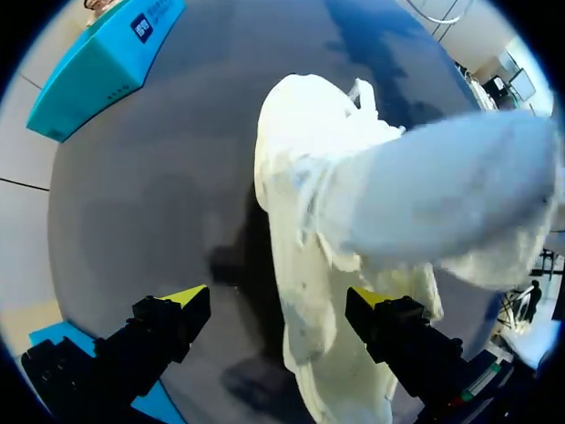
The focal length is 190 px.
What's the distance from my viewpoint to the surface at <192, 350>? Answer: 158 mm.
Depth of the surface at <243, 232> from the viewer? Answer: 172 mm.
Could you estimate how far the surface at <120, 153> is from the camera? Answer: 181 mm.
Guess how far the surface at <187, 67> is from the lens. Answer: 193 mm.
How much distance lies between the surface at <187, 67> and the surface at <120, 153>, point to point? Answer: 152 mm.
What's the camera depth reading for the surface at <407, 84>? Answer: 190 mm.
